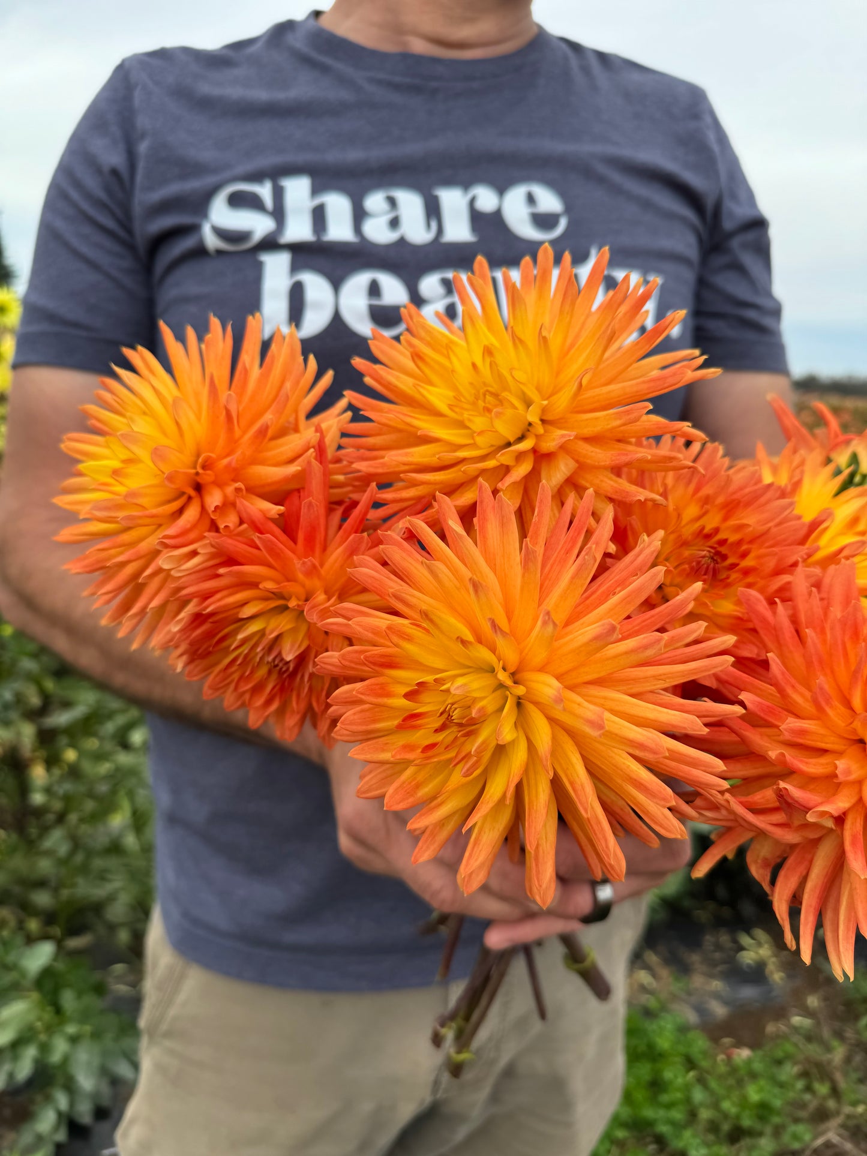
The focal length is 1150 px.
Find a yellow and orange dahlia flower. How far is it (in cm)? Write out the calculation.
Position in the image: (520, 690)
Edges: (361, 562), (683, 829)
Size in pixels = √((683 − 361)² + (829 − 562)²) = 418 px
Actual size ≈ 17.0 cm
Distance from the camera = focal length × actual size / size in pixels = 1150 × 17.0 / 418 = 46.8 cm
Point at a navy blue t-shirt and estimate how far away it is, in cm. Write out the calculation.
Position in the image: (342, 260)
Edges: (204, 961), (432, 59)
Size in pixels = √((432 − 204)² + (961 − 59)²) = 930 px
Actual size ≈ 79.9 cm
Distance from the camera = focal length × actual size / size in pixels = 1150 × 79.9 / 930 = 98.8 cm
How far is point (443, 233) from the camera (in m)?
0.96
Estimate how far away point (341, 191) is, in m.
0.96
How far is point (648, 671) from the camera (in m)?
0.46
